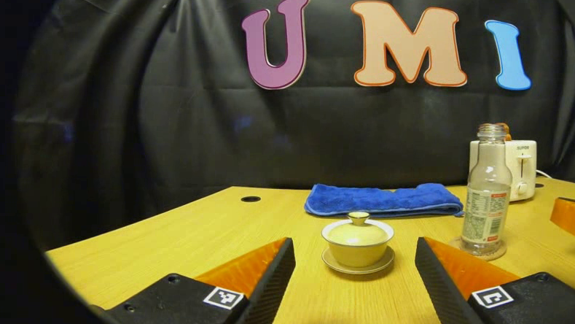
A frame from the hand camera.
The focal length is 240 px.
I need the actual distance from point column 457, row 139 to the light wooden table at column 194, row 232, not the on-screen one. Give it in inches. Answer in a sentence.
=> Going straight from point column 457, row 139 to the light wooden table at column 194, row 232 covers 27.2 inches.
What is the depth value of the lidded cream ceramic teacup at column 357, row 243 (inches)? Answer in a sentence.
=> The z-distance from the camera to the lidded cream ceramic teacup at column 357, row 243 is 8.7 inches.
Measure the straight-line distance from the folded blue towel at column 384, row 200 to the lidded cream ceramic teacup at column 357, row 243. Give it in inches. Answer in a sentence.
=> The real-world distance between the folded blue towel at column 384, row 200 and the lidded cream ceramic teacup at column 357, row 243 is approximately 8.4 inches.
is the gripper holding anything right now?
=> no, nothing
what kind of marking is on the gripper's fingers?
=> each one has a square black and white marker on it.
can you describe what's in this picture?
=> a gripper is facing a lidded cup on a saucer on a wooden table, with a blue towel, a clear bottle and a white toaster behind it and big colorful letters on a black backdrop.
